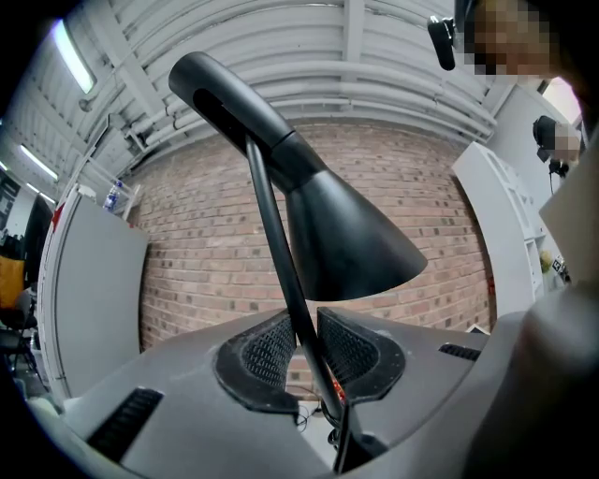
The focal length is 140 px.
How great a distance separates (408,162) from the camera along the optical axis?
73.4 cm

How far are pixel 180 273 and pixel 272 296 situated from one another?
0.52 meters

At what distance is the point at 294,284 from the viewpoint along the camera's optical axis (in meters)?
0.10

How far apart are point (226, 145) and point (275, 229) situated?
122.8cm

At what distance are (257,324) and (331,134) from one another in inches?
44.59

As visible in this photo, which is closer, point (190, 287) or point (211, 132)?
point (190, 287)

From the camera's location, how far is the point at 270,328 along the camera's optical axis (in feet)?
0.24

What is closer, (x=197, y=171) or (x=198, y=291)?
(x=198, y=291)

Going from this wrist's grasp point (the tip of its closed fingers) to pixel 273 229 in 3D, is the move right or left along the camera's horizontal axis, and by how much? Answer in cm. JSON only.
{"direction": "left", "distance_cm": 2.8}

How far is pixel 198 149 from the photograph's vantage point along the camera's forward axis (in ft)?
3.12

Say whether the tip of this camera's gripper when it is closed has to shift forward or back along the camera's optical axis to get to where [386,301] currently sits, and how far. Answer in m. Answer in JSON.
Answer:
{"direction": "forward", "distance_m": 0.387}

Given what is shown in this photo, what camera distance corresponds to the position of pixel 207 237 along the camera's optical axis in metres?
0.65

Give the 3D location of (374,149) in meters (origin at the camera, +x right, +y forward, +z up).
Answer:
(0.475, 0.781, 0.593)

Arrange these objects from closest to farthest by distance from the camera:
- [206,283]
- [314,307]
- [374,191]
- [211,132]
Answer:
[314,307]
[206,283]
[374,191]
[211,132]

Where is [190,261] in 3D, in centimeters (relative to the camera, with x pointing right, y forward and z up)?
(-57.5, 61.0, -11.6)

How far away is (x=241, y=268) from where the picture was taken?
0.58 meters

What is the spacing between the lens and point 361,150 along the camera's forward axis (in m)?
0.78

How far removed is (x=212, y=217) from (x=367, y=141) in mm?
1088

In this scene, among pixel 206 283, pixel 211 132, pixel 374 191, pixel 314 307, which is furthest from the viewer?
pixel 211 132

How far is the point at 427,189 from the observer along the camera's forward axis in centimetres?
65.8

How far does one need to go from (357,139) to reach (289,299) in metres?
1.10

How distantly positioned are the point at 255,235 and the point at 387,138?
112.8 centimetres

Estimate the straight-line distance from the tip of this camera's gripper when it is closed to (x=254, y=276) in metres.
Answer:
0.52

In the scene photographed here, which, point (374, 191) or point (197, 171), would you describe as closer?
point (374, 191)

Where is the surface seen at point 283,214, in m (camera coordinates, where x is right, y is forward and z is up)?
(-0.093, 0.659, 0.115)

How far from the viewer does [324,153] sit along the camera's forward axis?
78.1 cm

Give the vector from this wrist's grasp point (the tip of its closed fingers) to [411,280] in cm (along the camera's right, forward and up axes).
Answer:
(46.3, 40.4, -12.6)
